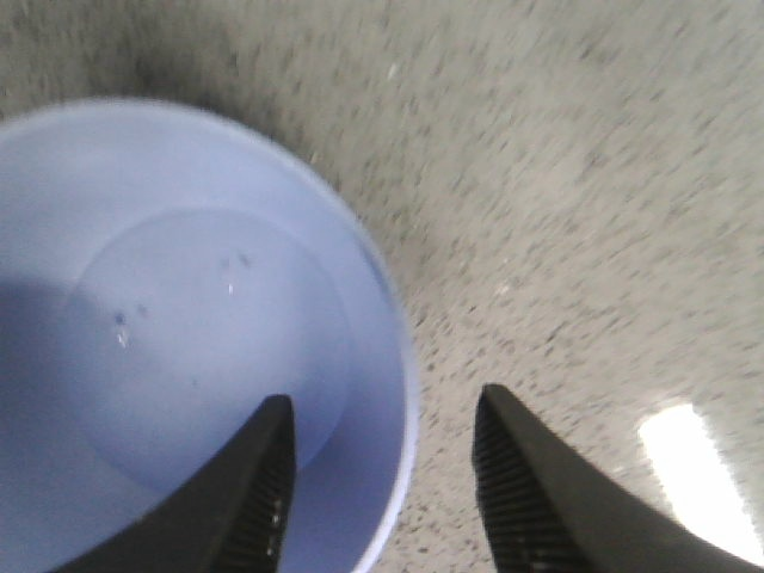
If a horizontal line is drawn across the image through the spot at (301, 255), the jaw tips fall below it.
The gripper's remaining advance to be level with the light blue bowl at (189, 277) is 97 millimeters.
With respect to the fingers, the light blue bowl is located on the left.
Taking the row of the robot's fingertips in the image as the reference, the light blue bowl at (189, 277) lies above it.
